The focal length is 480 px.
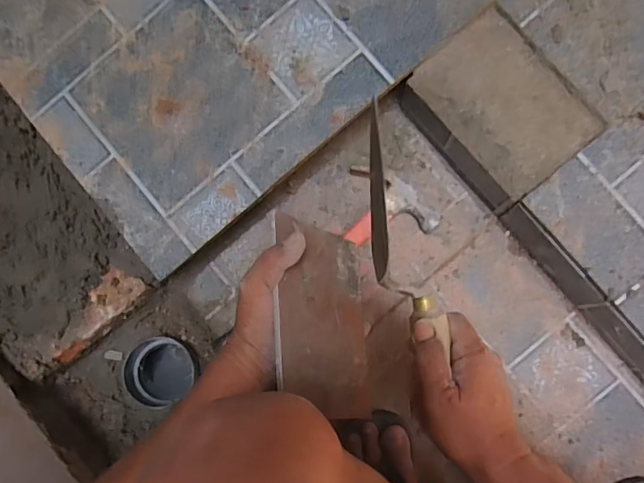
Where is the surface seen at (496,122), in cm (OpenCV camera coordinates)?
(20.1, -13.2, 57.2)

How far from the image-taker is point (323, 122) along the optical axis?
578 millimetres

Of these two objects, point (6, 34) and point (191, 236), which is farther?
point (6, 34)

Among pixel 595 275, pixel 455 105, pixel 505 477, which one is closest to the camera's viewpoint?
pixel 505 477

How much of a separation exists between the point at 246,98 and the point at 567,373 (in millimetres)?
521

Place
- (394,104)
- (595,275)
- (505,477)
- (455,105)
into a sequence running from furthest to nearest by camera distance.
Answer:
(394,104) → (455,105) → (595,275) → (505,477)

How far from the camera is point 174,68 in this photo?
0.606 meters

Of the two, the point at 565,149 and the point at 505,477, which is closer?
the point at 505,477

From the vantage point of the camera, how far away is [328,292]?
1.569ft

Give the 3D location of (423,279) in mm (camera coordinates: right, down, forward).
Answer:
(132, 52, 616)

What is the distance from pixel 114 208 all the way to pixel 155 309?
0.491 feet

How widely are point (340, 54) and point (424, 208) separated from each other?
0.206 m

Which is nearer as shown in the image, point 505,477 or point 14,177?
point 505,477

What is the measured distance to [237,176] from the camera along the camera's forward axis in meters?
0.571

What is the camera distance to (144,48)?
2.007 feet

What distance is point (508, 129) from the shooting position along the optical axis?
0.570 metres

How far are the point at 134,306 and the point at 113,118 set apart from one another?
229mm

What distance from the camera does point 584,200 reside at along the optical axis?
53.9cm

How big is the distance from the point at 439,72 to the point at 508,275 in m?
0.259

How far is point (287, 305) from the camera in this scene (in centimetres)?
42.7

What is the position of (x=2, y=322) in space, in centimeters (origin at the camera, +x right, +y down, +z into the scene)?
(-39.4, 10.2, 57.5)

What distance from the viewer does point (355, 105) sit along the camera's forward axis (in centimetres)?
57.9

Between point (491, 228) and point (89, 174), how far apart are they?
1.646 feet
